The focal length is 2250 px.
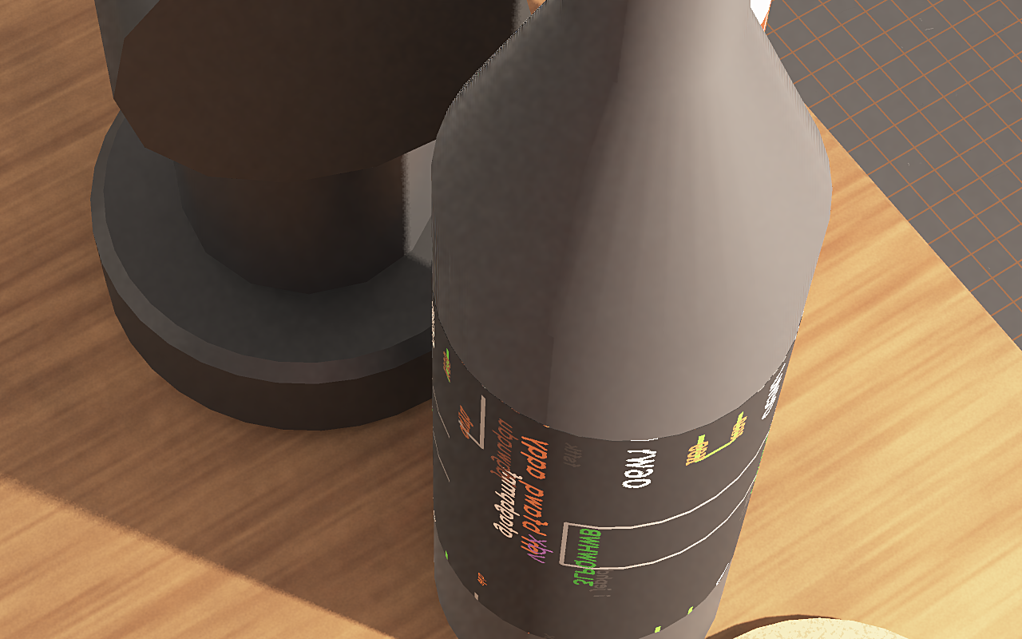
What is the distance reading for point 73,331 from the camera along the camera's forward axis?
0.617 m

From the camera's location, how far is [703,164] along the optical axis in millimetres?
384

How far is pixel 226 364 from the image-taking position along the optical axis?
577mm

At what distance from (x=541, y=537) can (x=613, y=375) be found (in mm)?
80

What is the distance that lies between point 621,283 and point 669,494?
80 mm

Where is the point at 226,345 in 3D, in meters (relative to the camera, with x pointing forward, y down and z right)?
(0.577, 0.007, -0.073)

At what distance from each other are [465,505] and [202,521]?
0.115m

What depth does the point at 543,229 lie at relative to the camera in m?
0.397

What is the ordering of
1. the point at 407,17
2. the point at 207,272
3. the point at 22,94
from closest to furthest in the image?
the point at 407,17 < the point at 207,272 < the point at 22,94

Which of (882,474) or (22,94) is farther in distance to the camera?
(22,94)

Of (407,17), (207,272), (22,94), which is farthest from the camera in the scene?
(22,94)

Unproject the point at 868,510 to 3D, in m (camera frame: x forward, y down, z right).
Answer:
(0.597, 0.051, 0.095)

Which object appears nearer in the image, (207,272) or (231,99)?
(231,99)

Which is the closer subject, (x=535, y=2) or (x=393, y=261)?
(x=393, y=261)

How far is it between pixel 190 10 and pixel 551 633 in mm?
175

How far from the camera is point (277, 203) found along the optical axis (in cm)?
54.8

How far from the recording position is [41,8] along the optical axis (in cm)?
67.0

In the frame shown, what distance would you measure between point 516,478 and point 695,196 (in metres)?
0.100

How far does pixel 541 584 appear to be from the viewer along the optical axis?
0.507 meters

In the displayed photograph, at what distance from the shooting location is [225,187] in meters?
0.550

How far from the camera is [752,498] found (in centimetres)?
59.8

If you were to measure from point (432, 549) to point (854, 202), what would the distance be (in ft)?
0.530

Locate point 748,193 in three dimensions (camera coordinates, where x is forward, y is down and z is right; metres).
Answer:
(0.394, -0.022, 0.042)
